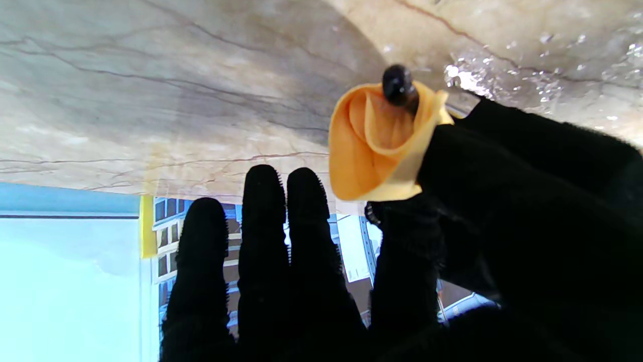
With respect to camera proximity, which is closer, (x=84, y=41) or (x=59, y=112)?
(x=84, y=41)

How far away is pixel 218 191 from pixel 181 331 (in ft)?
0.709

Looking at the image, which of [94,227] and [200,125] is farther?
[94,227]

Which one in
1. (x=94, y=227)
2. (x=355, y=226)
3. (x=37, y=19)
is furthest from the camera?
(x=355, y=226)

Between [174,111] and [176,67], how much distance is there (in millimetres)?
37

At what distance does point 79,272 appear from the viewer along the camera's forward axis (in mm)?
241

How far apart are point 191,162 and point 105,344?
0.180 meters

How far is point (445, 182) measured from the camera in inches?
3.06

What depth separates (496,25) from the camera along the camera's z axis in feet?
0.356

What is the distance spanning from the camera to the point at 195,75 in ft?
0.402

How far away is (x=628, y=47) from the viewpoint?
0.410ft

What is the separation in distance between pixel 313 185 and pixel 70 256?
10.24 inches

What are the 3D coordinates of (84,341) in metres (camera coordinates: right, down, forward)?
(-0.199, 0.135, 0.227)

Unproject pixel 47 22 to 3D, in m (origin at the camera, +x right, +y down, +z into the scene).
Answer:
(-0.093, -0.054, 0.091)

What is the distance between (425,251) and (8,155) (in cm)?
26.4

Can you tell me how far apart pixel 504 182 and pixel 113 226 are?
1.072 feet

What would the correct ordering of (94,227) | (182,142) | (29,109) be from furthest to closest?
(94,227) > (182,142) > (29,109)

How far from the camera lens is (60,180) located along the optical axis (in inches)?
8.87

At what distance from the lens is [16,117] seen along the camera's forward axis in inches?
5.48

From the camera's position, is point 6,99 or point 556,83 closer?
point 6,99

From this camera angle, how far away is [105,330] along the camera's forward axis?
238mm

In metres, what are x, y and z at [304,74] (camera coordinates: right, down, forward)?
(-0.008, -0.049, 0.127)

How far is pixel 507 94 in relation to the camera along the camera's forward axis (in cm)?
15.7
